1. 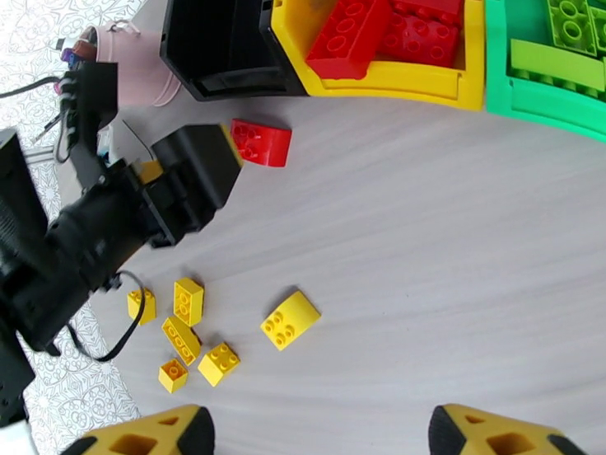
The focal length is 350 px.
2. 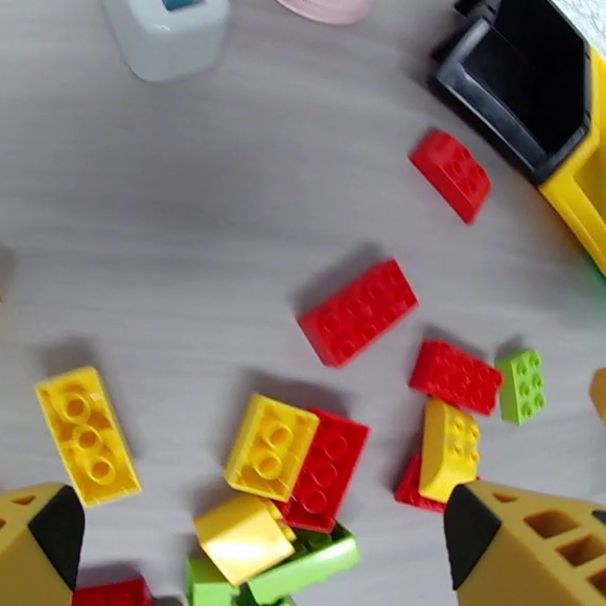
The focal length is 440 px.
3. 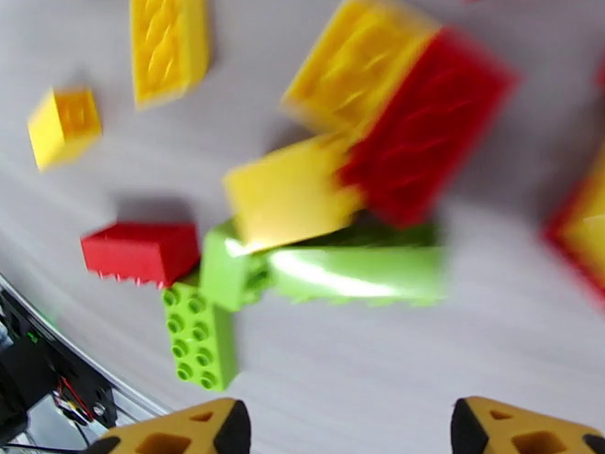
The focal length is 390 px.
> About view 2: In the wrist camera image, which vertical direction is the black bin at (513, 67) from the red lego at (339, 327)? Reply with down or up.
Up.
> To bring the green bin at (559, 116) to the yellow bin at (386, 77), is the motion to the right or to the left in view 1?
Left.
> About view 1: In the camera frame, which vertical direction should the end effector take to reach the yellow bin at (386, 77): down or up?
Up.
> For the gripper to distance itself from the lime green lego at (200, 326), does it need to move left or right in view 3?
Right.
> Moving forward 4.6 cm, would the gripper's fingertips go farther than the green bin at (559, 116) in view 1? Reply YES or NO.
NO.
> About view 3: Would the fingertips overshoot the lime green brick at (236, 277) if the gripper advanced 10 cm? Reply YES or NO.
YES.
